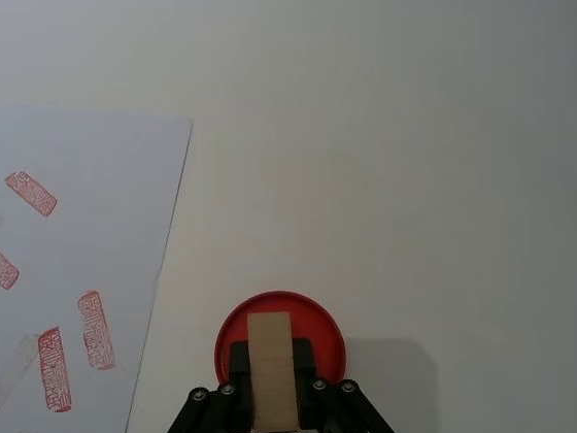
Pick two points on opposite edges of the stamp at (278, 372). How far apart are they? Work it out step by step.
Physical span ≈ 1.7 cm
Edges: (251, 374), (294, 371)
Apparent span = √((294 - 251)² + (374 - 371)²) = 43 px
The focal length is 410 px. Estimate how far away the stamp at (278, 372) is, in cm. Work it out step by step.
Depth = focal length · physical span / apparent span = 410 · 1.7 / 43 = 16.2 cm
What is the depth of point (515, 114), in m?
0.25
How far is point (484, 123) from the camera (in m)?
0.25
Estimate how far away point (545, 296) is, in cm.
21.2
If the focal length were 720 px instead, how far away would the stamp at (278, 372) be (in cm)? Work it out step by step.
Depth = focal length · physical span / apparent span = 720 · 1.7 / 43 = 28.5 cm
